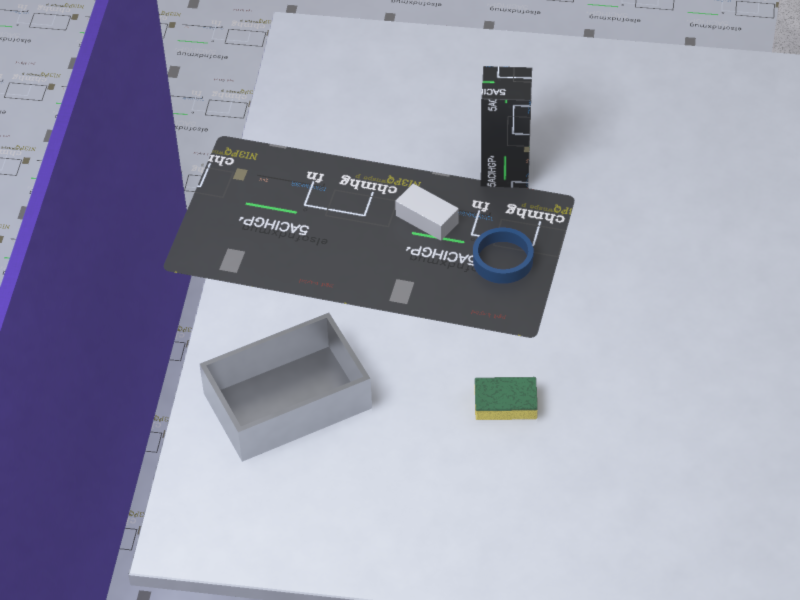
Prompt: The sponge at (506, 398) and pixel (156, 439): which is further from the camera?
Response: The more distant is pixel (156, 439).

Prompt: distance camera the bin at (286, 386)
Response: It's roughly 10.8 ft from the lens.

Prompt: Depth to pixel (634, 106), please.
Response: Looks like 11.9 ft.

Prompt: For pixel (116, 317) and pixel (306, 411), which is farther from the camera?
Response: Pixel (116, 317), it's more distant.

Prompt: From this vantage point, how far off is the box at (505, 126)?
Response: Estimated at 11.2 ft.

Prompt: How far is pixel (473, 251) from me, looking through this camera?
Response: Estimated at 11.2 ft.

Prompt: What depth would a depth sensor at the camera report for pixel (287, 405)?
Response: About 10.7 ft.

